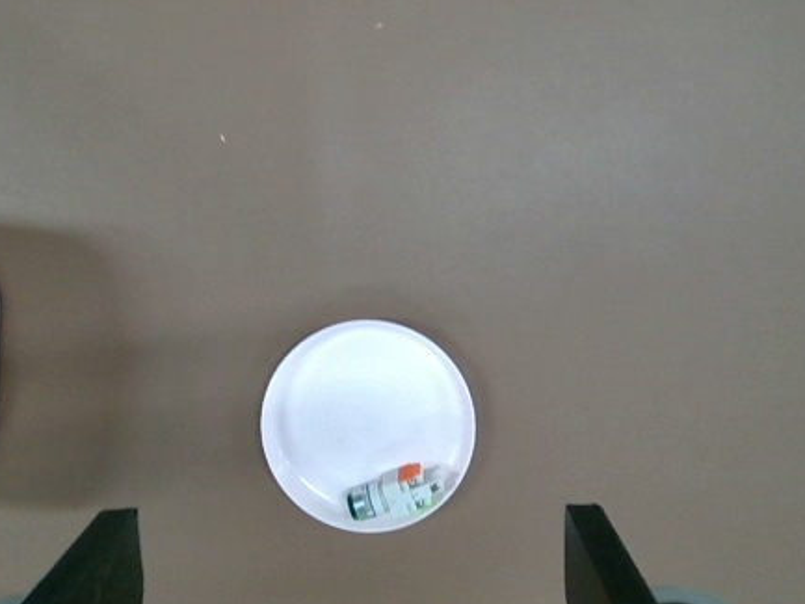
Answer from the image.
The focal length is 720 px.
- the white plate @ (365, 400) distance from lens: 63.2 cm
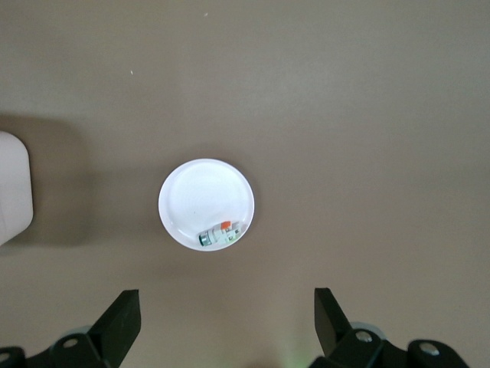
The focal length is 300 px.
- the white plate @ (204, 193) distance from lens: 58.3 cm
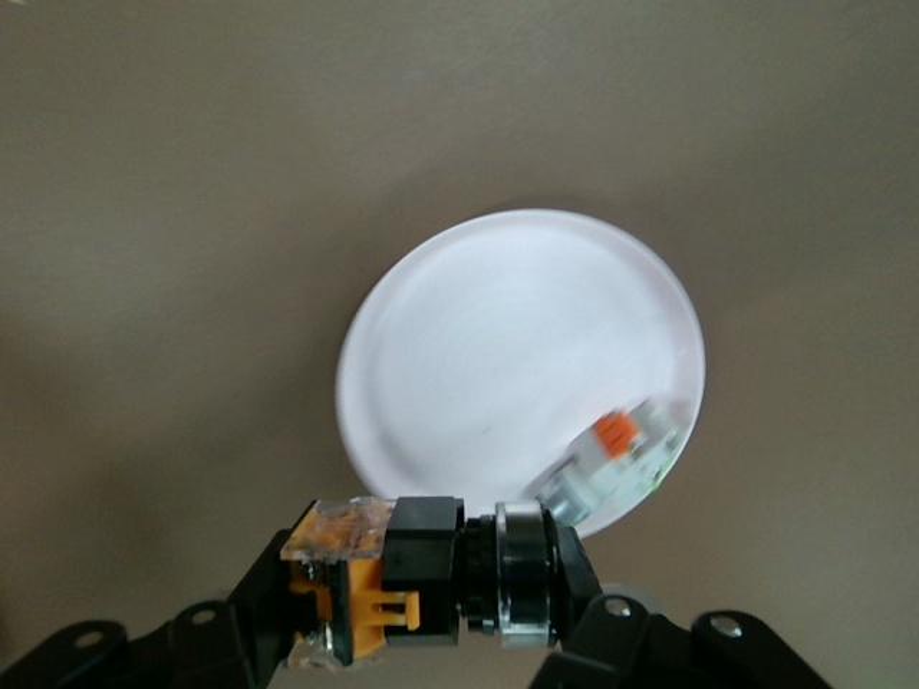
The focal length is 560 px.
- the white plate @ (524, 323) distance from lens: 28.6 cm
